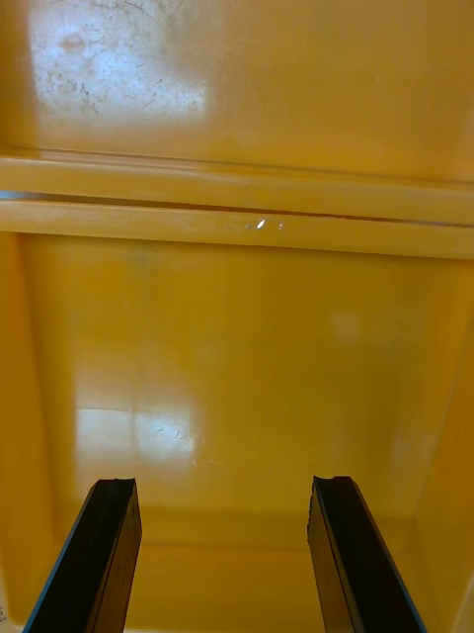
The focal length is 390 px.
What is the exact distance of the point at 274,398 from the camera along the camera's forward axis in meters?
0.282

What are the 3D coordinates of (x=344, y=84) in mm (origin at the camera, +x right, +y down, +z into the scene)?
(66, -125, 216)

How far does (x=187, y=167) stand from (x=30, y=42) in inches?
4.29

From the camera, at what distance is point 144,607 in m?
0.290

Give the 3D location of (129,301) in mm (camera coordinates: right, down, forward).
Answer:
(-65, -4, 257)

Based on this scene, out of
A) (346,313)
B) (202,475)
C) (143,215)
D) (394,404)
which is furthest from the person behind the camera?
(202,475)

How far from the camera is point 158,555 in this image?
32.0 centimetres

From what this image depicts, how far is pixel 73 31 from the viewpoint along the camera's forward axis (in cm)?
20.8

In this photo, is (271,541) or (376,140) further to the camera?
(271,541)

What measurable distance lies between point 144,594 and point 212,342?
8.16 inches

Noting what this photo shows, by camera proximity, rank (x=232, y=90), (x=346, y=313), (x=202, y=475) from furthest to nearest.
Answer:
(x=202, y=475)
(x=346, y=313)
(x=232, y=90)

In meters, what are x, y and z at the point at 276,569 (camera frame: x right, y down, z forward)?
(0.041, 0.217, 0.319)

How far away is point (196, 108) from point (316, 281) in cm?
12.7

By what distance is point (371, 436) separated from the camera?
294 millimetres

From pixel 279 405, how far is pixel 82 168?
202 millimetres

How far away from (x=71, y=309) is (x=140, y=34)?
168mm

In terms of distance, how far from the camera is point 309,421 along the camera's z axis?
0.289 metres

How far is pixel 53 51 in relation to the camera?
8.31 inches

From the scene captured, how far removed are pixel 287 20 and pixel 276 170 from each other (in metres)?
0.077

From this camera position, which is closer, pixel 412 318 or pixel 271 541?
pixel 412 318

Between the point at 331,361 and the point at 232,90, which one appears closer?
the point at 232,90

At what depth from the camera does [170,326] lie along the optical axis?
0.263 m

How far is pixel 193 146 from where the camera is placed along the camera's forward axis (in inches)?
8.94
